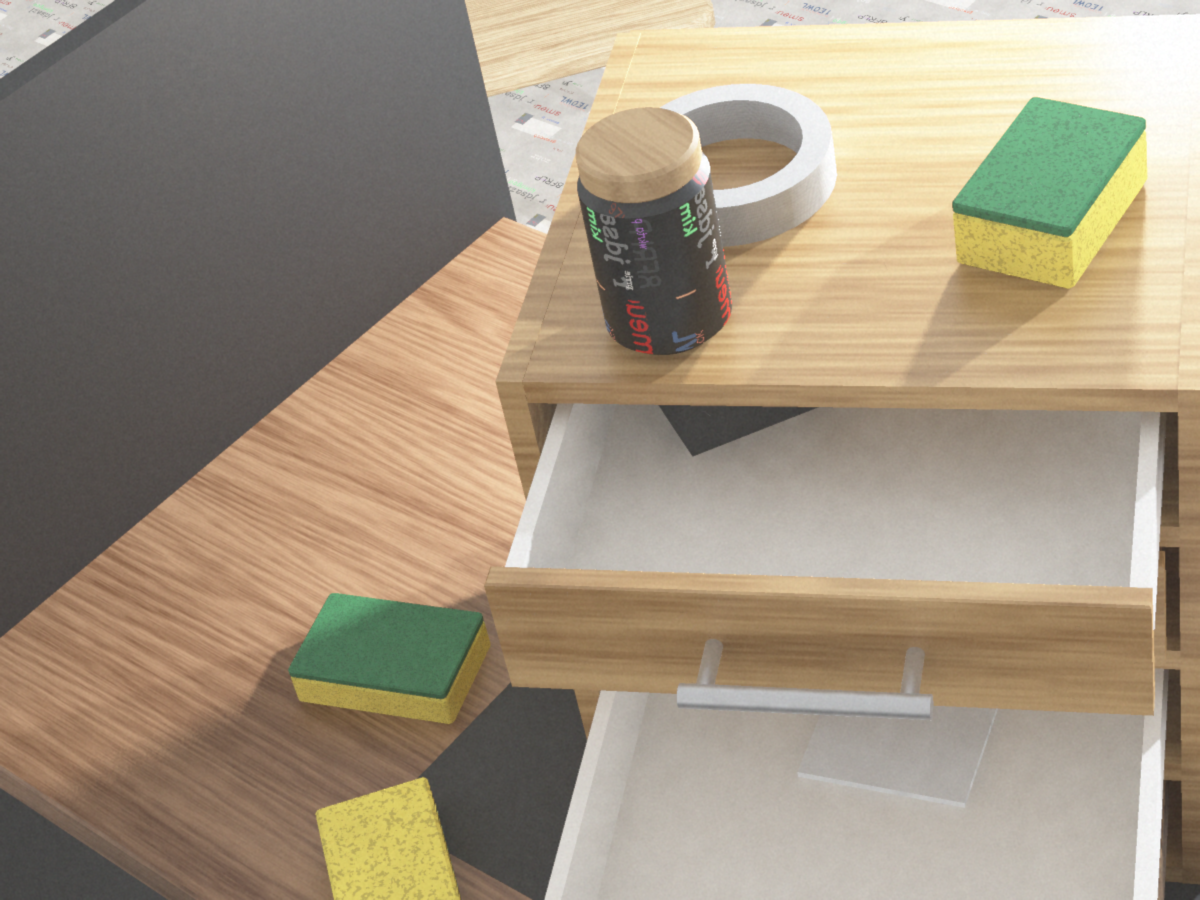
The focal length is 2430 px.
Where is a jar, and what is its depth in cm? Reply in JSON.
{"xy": [653, 230], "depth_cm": 108.2}
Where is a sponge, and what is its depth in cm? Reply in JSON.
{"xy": [390, 657], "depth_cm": 147.5}
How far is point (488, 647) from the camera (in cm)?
150.3
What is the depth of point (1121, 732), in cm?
124.8
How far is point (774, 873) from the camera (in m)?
1.22
